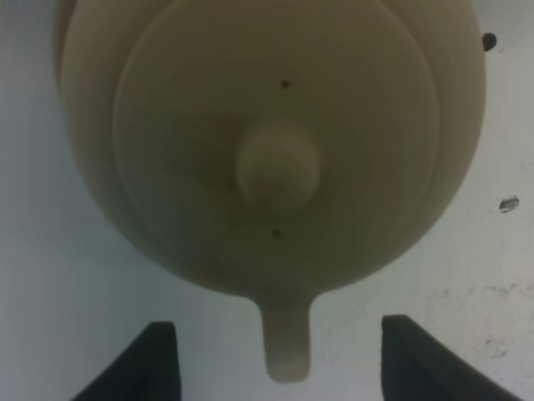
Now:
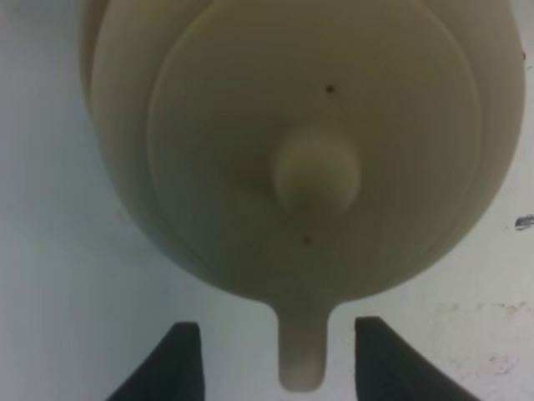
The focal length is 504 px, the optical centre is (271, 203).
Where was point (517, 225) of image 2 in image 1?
[502, 207]
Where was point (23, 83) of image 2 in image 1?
[8, 99]
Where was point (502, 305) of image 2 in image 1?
[494, 288]
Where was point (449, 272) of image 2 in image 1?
[438, 259]
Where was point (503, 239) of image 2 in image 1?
[489, 222]
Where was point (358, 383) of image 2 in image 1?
on the gripper
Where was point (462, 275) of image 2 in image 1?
[451, 260]
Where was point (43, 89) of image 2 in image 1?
[28, 104]
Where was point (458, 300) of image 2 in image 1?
[449, 285]
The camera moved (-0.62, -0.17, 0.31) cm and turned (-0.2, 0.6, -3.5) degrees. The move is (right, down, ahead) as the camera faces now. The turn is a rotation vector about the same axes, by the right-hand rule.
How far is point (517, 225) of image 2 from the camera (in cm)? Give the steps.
Match in image 1: (502, 207)
Lens distortion: small
Without the rotation = (502, 207) rotated by (0.2, -0.6, 3.5) degrees = (495, 219)
Shift in x = 495 - 517 = -22 px
Pixels from centre = 495 - 271 = 224 px
Depth = (focal length × move right - pixels from centre × move ahead) / shift = (504 × (-0.62) - 224 × 0.31) / (-22) = (-312.48 - 69.44) / (-22) = -381.92 / (-22) = 17.4 cm
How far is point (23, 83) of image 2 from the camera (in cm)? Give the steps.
Match in image 1: (8, 99)
Lens distortion: small
Without the rotation = (8, 99) rotated by (0.2, -0.6, 3.5) degrees = (8, 80)
Shift in x = 8 - 23 = -15 px
Pixels from centre = 8 - 271 = -263 px
Depth = (focal length × move right - pixels from centre × move ahead) / shift = (504 × (-0.62) - (-263) × 0.31) / (-15) = (-312.48 - (-81.53)) / (-15) = -230.95 / (-15) = 15.4 cm
